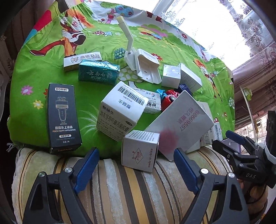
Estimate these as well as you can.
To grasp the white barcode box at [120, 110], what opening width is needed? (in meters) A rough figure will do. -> 0.04 meters.
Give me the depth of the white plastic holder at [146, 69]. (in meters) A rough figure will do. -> 0.23 meters.
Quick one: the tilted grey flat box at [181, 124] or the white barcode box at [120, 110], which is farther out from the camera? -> The tilted grey flat box.
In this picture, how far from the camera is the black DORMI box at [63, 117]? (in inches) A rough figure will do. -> 4 inches.
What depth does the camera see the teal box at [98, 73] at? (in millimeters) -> 153 millimeters.
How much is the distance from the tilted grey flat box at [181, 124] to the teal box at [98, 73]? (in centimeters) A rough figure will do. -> 15 centimeters.
